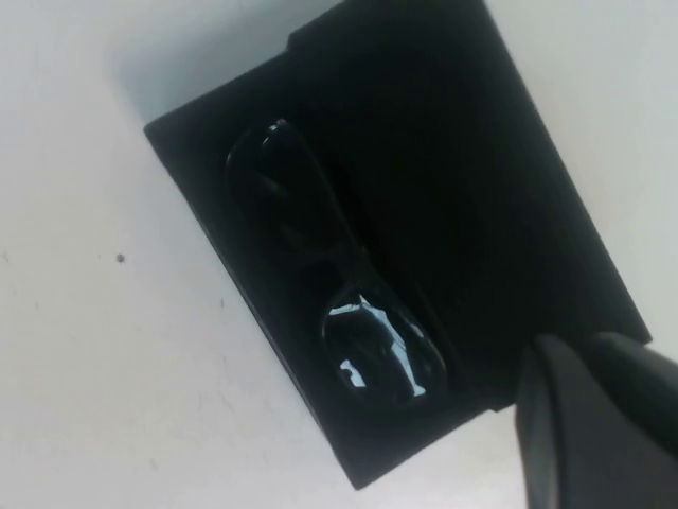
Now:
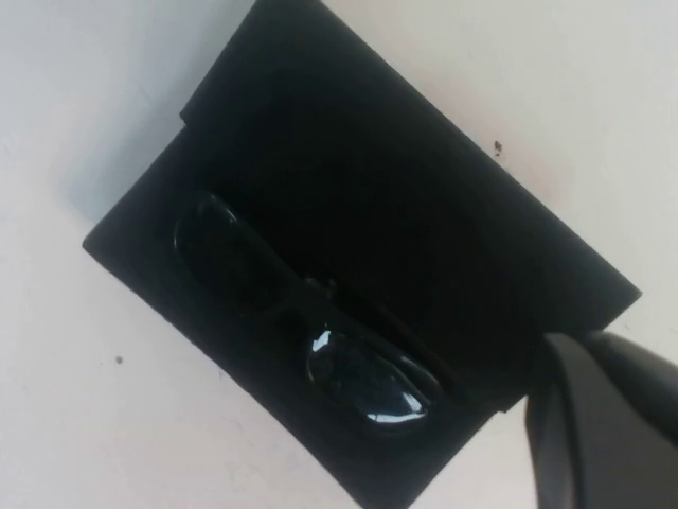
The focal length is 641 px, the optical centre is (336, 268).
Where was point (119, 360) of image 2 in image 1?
[120, 258]
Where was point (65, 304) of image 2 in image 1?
[76, 184]
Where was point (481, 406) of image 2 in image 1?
[475, 401]
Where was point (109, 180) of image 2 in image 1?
[164, 75]
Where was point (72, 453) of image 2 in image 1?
[36, 338]
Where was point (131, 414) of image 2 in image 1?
[114, 316]
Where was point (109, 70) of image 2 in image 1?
out of view
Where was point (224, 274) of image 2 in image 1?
[274, 207]
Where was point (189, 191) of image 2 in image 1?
[265, 115]
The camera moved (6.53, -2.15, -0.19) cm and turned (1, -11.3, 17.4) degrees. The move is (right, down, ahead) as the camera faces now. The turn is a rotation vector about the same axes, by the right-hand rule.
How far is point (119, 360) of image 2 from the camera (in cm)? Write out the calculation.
In image 1: (120, 258)
Lens distortion: small
Corrected for the turn = (120, 258) rotated by (-1, 11.3, -17.4) degrees = (260, 313)
Parallax in x = 260 − 119 = 141 px
Pixels from centre = 260 − 336 = -76 px
Depth = (focal length × move right − pixels from centre × move ahead) ÷ parallax = (641 × 6.53 − (-76) × (-0.19)) ÷ 141 = (4185.73 − 14.44) ÷ 141 = 4171.29 ÷ 141 = 29.6 cm
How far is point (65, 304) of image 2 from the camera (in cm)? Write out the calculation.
In image 1: (76, 184)
Lens distortion: small
Corrected for the turn = (76, 184) rotated by (-1, 11.3, -17.4) degrees = (202, 258)
Parallax in x = 202 − 65 = 137 px
Pixels from centre = 202 − 336 = -134 px
Depth = (focal length × move right − pixels from centre × move ahead) ÷ parallax = (641 × 6.53 − (-134) × (-0.19)) ÷ 137 = (4185.73 − 25.46) ÷ 137 = 4160.27 ÷ 137 = 30.4 cm
